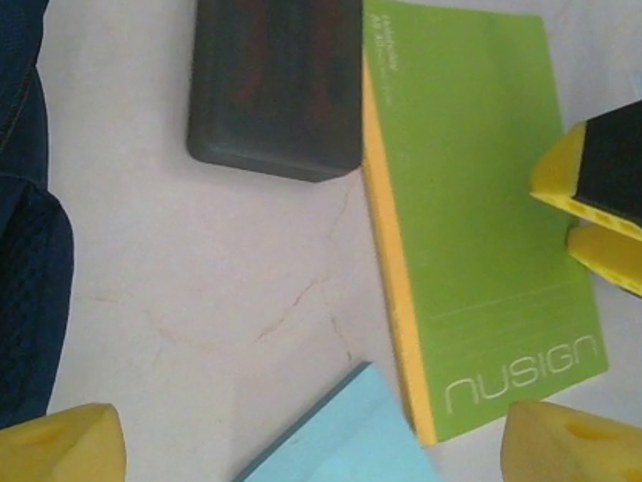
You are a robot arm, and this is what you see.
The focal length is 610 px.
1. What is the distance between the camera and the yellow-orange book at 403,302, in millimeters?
Close to 279 mm.
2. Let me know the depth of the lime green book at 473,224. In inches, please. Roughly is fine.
12 in.
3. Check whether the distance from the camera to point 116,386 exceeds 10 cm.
yes
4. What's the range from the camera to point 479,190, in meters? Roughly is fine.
Maybe 0.32 m.
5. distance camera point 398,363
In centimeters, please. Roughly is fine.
Somewhere near 28 cm.
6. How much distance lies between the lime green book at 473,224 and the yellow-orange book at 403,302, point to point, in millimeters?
About 62 mm apart.
